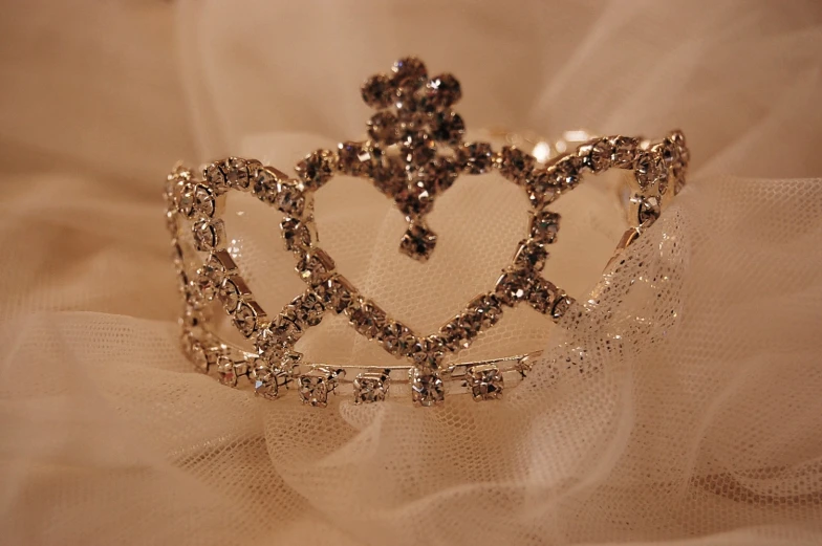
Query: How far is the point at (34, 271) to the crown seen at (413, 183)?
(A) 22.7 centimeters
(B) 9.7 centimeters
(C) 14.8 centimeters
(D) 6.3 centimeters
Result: (D)
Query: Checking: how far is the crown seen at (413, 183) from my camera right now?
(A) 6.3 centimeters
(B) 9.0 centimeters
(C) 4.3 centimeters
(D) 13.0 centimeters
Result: (D)
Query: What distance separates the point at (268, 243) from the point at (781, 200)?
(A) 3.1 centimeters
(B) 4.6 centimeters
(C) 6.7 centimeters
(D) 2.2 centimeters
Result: (C)
